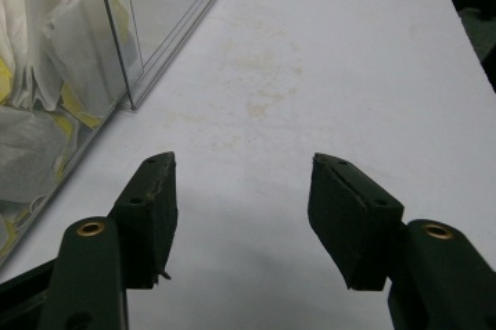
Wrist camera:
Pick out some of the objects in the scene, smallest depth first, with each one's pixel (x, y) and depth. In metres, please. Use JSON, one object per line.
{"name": "white tea bag", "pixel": [15, 25], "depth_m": 0.112}
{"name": "white tea bag", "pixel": [47, 82], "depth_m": 0.120}
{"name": "white tea bag", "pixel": [82, 50], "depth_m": 0.131}

